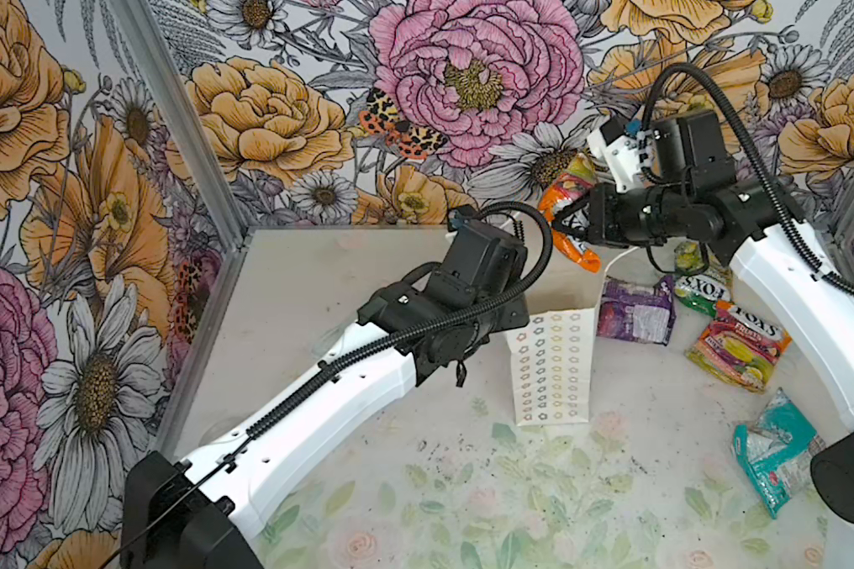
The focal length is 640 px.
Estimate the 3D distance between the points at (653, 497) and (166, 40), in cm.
99.7
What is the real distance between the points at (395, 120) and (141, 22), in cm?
38.7
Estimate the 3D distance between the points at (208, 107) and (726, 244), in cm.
89.6
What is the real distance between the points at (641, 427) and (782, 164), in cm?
56.6
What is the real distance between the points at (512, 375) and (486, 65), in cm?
49.8
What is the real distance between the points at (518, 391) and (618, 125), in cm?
38.5
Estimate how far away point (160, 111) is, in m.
1.019
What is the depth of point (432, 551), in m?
0.855
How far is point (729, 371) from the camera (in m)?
1.012
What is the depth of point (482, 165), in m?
1.158
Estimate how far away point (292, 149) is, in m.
1.135
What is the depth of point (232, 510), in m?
0.427
